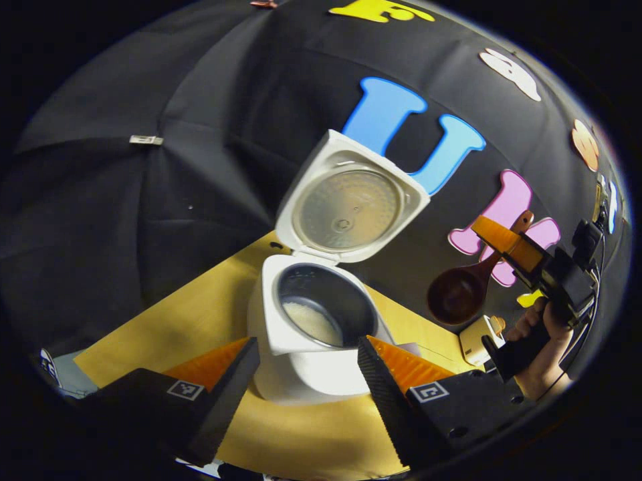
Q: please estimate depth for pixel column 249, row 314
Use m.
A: The camera is 0.351 m from pixel column 249, row 314.
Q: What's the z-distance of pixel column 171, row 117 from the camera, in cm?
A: About 38.2 cm from the camera.
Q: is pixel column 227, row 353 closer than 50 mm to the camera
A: No.
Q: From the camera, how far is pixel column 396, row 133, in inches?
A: Looks like 17.0 in.
